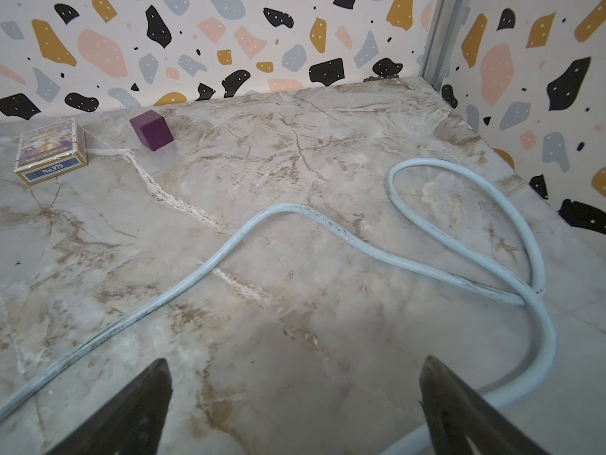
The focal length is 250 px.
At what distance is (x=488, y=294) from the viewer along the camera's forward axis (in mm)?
171

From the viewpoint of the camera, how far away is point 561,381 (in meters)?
0.14

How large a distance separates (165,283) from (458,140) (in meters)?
0.32

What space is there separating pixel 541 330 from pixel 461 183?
0.421ft

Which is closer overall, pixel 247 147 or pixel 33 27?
pixel 247 147

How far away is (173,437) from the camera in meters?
0.13

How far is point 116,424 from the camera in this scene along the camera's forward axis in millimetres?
66

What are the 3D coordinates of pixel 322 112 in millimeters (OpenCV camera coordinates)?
(25, -143, 340)

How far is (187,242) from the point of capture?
0.21 meters

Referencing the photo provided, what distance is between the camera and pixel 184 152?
29.4 cm

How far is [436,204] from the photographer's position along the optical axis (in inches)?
8.96

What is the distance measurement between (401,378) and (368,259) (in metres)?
0.07

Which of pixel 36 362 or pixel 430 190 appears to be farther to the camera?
pixel 430 190

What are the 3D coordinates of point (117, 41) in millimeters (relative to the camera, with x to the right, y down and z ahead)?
(-260, -243, 348)

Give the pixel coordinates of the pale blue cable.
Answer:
[292,209]

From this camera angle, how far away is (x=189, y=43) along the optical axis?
1.184 ft

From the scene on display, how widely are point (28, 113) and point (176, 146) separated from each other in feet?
1.02

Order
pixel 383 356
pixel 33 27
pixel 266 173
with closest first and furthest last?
pixel 383 356 → pixel 266 173 → pixel 33 27
